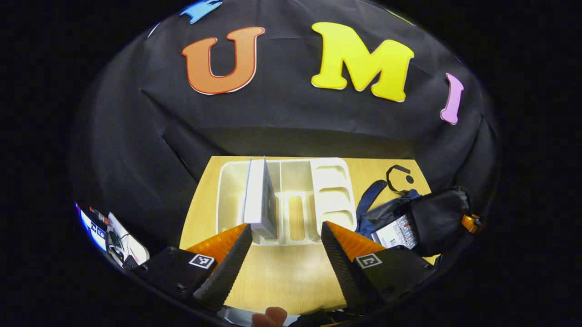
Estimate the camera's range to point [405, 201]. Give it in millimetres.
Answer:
About 372 millimetres.
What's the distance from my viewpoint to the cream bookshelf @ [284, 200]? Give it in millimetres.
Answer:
About 503 millimetres.
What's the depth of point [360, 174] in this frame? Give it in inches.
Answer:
About 22.8 inches.
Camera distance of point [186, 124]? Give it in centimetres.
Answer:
About 46.0 centimetres.
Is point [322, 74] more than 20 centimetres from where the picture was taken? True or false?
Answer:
True.
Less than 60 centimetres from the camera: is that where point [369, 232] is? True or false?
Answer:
True.
